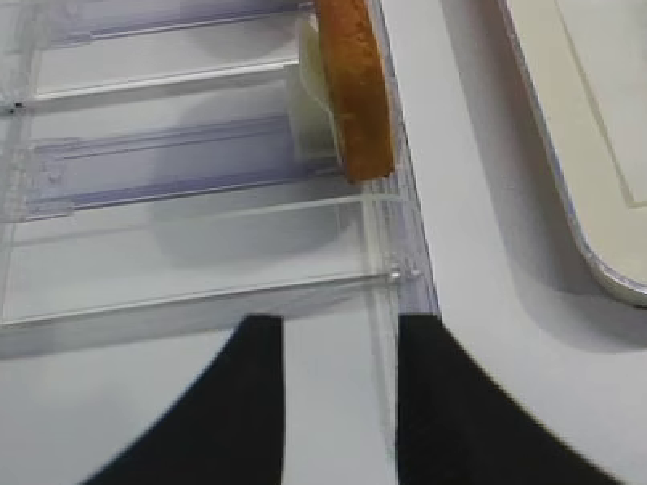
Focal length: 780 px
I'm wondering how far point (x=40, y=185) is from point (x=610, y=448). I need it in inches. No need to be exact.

11

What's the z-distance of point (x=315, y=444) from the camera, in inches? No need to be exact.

12

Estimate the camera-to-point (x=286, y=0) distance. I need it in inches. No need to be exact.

17

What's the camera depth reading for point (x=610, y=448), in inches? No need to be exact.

12

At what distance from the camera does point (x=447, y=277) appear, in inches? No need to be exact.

14

